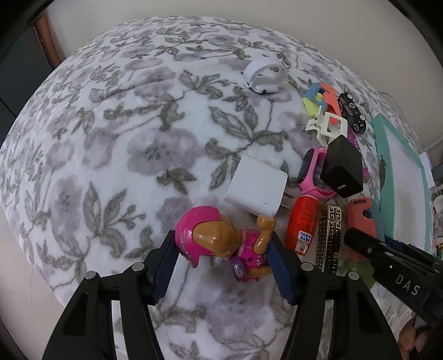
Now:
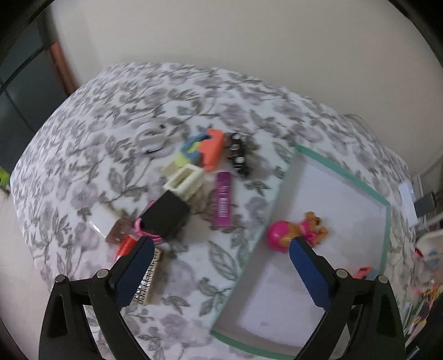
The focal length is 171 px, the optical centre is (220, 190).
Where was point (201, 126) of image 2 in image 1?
[301, 78]
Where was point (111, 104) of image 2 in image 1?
[154, 45]
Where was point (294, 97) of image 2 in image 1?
[347, 70]
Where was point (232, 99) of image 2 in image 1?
[309, 61]
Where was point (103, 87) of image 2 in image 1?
[125, 36]
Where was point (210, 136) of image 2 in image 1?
[326, 90]
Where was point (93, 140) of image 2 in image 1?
[148, 77]
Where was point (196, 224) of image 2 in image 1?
hidden
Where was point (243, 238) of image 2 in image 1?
[373, 187]
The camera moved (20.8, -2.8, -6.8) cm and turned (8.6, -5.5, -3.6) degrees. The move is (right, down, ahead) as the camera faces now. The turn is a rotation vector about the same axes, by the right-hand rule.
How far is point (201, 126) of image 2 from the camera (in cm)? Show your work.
Same point in image 1: (301, 78)
Lens distortion: too large to triangulate
Depth ≈ 30.1 cm
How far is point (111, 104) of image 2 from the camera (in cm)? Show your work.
Same point in image 1: (154, 45)
Lens distortion: too large to triangulate
Depth ≈ 35.2 cm
